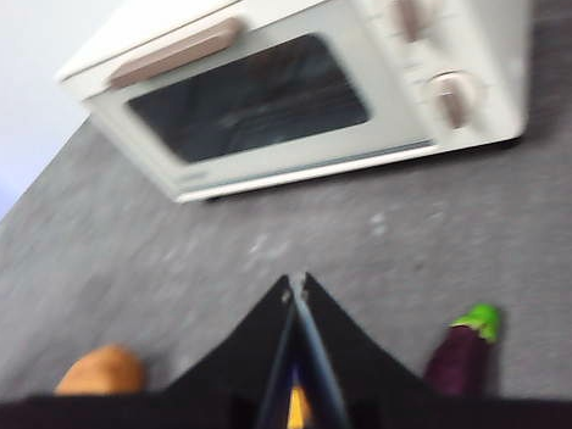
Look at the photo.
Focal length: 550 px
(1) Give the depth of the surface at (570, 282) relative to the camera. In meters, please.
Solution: About 0.327 m
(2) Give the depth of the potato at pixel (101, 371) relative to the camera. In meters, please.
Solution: About 0.427 m
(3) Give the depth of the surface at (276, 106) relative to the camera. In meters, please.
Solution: About 0.441 m
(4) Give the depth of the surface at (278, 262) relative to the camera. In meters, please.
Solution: About 0.478 m
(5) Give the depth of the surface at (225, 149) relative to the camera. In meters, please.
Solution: About 0.505 m
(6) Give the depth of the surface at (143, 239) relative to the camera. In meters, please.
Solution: About 0.629 m
